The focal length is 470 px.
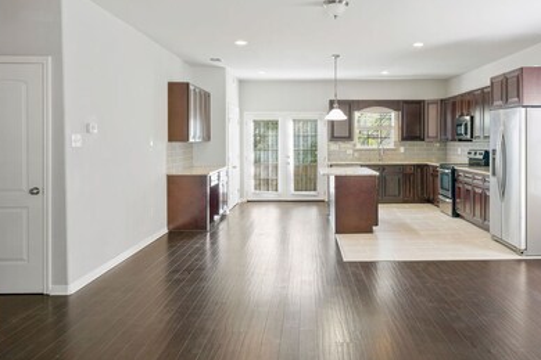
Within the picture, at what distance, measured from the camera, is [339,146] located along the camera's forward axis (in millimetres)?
10658

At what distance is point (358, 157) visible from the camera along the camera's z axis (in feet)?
34.9

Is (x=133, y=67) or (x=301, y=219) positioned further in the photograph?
(x=301, y=219)

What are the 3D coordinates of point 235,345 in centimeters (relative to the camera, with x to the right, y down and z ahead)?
(-22, 111, 336)

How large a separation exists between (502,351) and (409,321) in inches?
28.3

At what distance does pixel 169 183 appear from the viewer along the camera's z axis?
7.46 m

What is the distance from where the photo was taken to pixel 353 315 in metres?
3.79

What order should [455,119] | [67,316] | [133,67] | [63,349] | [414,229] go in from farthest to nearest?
[455,119]
[414,229]
[133,67]
[67,316]
[63,349]

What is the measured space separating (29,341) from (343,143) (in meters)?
8.04

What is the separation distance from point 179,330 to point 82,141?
2143 mm

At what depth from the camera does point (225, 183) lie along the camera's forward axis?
8.80 meters

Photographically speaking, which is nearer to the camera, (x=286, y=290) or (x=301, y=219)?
(x=286, y=290)

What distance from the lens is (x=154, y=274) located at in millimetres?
5133

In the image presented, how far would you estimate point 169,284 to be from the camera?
4790mm

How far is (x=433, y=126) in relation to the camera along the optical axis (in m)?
10.2

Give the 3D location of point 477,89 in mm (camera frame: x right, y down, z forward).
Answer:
(3795, -1656, 8162)

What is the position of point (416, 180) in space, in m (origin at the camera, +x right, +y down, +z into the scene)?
(3.22, 0.01, 10.09)

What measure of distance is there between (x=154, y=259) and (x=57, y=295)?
134 cm

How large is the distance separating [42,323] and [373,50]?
17.5 feet

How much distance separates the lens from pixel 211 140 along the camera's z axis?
29.9 ft

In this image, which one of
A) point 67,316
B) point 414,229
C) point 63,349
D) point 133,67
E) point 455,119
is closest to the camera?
point 63,349

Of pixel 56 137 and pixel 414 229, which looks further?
pixel 414 229

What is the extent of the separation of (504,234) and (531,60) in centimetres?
260
